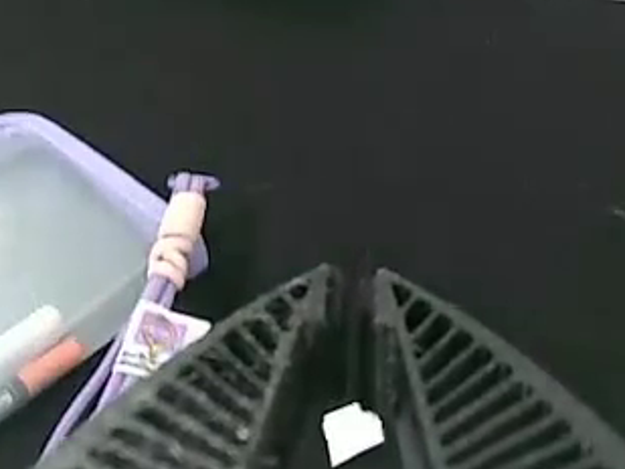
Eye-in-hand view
Operator: How much extra depth does the spot at <599, 55> have over the spot at <104, 385> (mm)?
Robot: approximately 101 mm
Operator: what is distance of the spot at <104, 67> to the camera
Report lengths in mm.
Robot: approximately 480 mm
Operator: Tell me the distance between the camera and the spot at <587, 136>. Report lengths in mm.
Robot: approximately 447 mm
Operator: Please compute the straight-line distance between the spot at <104, 67> and the spot at <488, 91>. Report lengths in mm.
Robot: approximately 199 mm
Operator: From this vantage point, how far off is the spot at <134, 1> (mm)?
Robot: approximately 511 mm
Operator: I'd like to know the distance between the spot at <587, 136> and the spot at <399, 61>. Report lengths in mm.
Robot: approximately 107 mm
Operator: Does the spot at <399, 61> sit beyond the 1000 mm mark from the camera?
Robot: no
